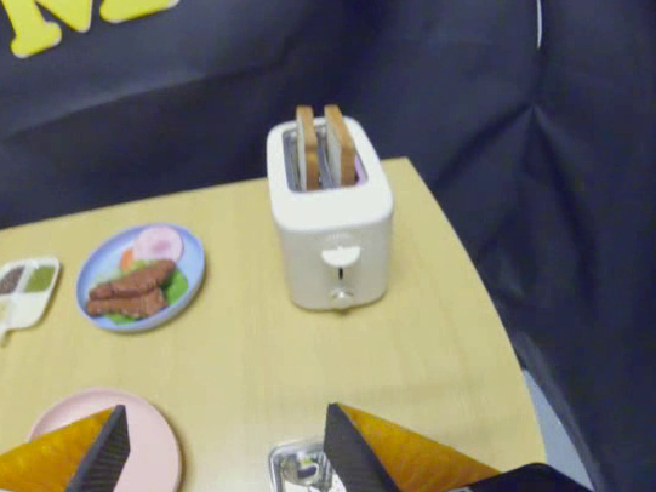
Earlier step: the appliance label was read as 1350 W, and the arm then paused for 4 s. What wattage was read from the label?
The label was read as 1350 W.
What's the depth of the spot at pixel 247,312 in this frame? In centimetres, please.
49.2
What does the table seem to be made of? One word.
Wood
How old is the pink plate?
Can't tell from the photo
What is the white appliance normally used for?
Toasting bread
